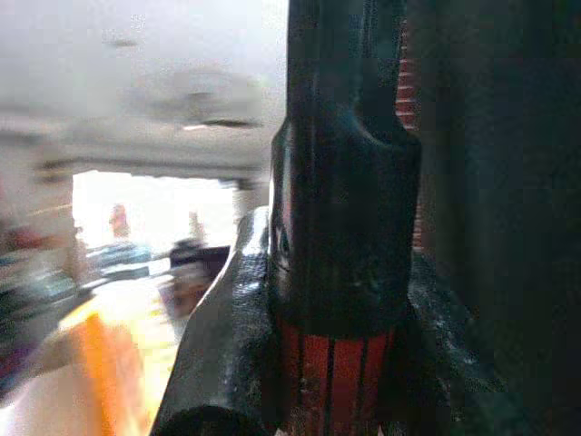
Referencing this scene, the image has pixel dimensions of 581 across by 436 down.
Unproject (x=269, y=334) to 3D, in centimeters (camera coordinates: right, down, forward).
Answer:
(-0.4, 1.8, 5.9)

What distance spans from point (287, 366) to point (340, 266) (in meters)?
0.020

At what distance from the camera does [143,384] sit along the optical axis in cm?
88.4

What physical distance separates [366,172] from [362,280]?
16mm

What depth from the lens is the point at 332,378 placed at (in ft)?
0.198

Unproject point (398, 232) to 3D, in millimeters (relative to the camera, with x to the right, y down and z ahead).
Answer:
(16, 2, 56)

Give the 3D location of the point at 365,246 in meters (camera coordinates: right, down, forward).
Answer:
(0.011, 0.004, 0.055)

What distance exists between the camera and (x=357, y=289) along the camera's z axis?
2.22 inches

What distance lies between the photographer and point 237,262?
0.229 feet

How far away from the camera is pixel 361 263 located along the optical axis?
5.6 centimetres

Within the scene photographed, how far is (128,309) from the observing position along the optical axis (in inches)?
34.34

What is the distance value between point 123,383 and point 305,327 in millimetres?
907

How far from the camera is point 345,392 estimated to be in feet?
0.202

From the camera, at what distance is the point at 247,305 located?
0.199ft

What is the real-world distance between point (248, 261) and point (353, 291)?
0.87 inches

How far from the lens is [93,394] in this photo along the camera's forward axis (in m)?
0.740
